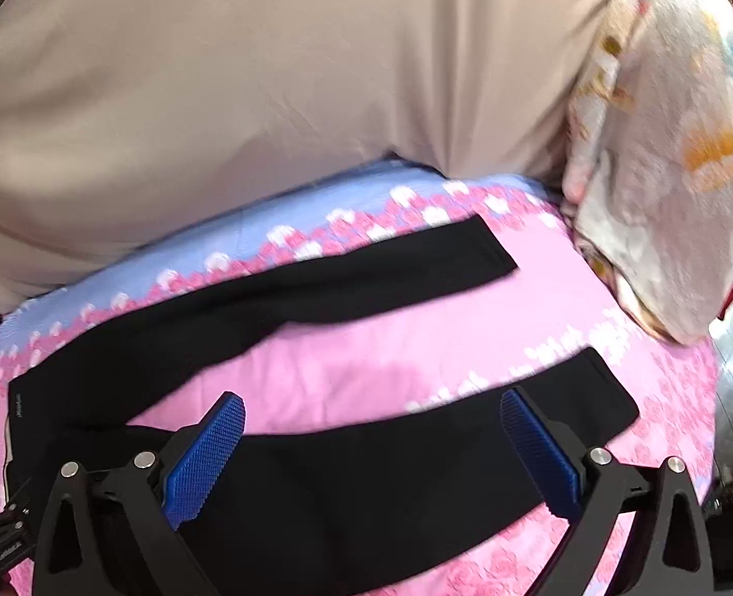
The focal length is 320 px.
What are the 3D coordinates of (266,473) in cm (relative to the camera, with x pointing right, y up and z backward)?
(-8.9, -15.5, -24.0)

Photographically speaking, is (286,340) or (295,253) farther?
(295,253)

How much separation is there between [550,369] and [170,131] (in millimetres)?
477

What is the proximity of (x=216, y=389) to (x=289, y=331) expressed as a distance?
0.105 m

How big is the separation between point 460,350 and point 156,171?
397 mm

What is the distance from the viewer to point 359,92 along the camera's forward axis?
310mm

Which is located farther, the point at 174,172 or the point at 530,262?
the point at 530,262

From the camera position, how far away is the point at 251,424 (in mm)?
276

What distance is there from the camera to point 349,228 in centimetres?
43.6

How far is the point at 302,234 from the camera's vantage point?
0.443m

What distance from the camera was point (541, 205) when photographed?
45.4cm

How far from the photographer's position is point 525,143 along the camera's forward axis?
42.7cm

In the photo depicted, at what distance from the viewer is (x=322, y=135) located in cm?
34.8

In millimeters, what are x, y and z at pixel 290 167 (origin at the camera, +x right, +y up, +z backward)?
(-100, 171, -382)

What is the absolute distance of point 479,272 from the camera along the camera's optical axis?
0.370 metres

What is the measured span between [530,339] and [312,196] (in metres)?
0.374

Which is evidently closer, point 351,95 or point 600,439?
point 600,439

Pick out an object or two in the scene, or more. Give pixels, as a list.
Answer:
- floral quilt (670, 171)
